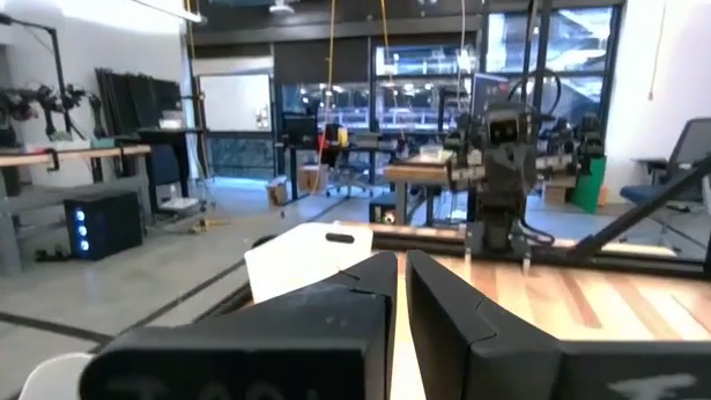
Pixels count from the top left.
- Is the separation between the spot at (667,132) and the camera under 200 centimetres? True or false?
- false
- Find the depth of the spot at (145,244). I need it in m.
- about 3.224 metres
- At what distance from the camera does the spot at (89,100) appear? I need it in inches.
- about 133.4 inches
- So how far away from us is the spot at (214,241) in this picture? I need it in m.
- about 3.318 metres
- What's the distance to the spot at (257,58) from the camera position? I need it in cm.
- about 475.7 centimetres
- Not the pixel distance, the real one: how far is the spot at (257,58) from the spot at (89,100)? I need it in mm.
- about 1993 millimetres
